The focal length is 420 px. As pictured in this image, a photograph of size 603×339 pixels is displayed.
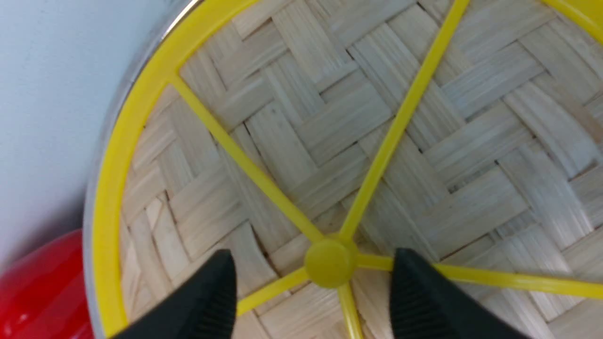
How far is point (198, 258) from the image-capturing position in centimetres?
14.4

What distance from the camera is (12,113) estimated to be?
19.2 centimetres

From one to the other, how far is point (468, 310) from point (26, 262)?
22.8 centimetres

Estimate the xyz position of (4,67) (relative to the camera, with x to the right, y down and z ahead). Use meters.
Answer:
(-0.127, -0.046, 0.181)

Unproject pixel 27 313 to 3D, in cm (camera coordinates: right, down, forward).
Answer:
(-14.0, 7.0, 21.6)

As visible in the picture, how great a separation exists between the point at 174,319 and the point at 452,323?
0.169 feet

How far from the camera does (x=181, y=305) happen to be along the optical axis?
0.085 metres

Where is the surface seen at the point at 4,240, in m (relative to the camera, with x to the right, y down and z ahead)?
(-0.152, 0.034, 0.217)

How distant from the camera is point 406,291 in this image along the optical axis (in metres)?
0.102

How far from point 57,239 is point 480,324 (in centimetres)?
23.1

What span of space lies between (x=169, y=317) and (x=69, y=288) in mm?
179

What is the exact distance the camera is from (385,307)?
0.122 m

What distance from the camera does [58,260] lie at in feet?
0.757

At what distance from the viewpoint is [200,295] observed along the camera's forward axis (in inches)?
3.51

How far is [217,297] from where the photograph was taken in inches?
3.82

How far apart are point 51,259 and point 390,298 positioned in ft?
0.642

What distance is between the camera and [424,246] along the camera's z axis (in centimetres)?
12.0
